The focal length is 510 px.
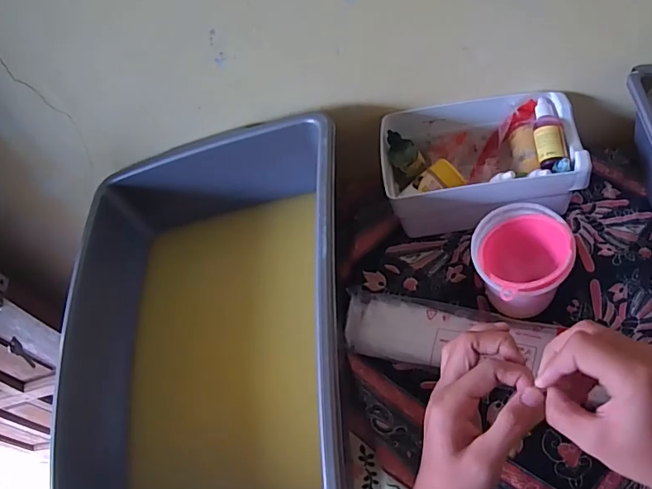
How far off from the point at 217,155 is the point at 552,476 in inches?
18.47

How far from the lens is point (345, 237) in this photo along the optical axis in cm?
55.8

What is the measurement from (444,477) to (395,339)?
0.186 m

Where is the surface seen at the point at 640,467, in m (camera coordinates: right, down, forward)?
(0.179, 0.129, 0.232)

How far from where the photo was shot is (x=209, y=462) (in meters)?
0.463

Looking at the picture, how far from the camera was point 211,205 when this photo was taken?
607 millimetres

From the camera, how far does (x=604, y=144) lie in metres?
0.526

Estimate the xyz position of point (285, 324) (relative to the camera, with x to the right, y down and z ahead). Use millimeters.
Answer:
(-44, 82, 532)

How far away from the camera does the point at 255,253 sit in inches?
23.25

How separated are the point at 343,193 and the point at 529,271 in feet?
0.787

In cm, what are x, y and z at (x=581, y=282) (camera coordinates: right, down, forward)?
(25.2, 3.4, 45.7)

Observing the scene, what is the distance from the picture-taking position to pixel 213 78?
0.483 meters

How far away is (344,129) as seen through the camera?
542 millimetres

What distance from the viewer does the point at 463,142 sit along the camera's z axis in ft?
1.780

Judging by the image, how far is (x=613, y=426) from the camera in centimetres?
23.9
